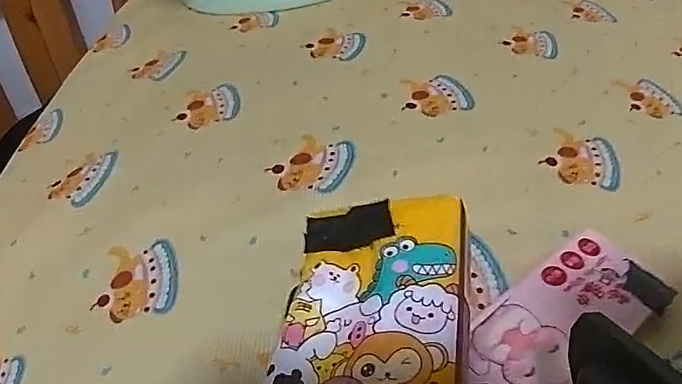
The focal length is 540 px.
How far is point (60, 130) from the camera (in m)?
0.269
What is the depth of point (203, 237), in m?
0.204
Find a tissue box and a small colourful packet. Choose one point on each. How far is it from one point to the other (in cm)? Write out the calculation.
Tissue box: pixel (373, 335), depth ≈ 13.8 cm
Small colourful packet: pixel (519, 343), depth ≈ 15.4 cm
Difference across the image ≈ 4.3 cm
Depth difference = 15.4 - 13.8 = 1.6 cm
Straight-line distance = sqrt(difference across the image^2 + depth difference^2) = sqrt(4.3^2 + 1.6^2) = 4.6 cm
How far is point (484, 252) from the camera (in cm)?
19.1
